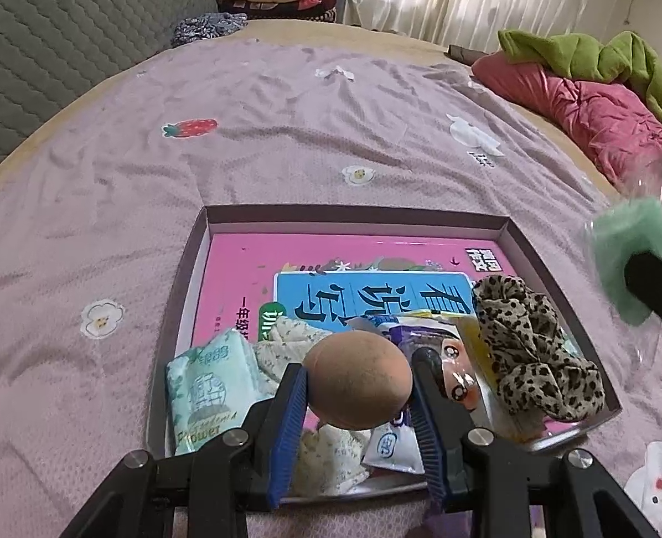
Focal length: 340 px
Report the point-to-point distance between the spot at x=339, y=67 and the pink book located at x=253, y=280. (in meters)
0.570
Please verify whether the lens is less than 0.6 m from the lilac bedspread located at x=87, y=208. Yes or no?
Yes.
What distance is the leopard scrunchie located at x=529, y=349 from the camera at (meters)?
0.175
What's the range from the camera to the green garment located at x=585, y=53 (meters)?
0.629
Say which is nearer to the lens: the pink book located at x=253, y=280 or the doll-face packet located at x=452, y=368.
doll-face packet
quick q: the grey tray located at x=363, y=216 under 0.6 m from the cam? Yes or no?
Yes.
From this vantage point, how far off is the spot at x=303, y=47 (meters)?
0.749
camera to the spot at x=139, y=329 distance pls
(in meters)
0.215
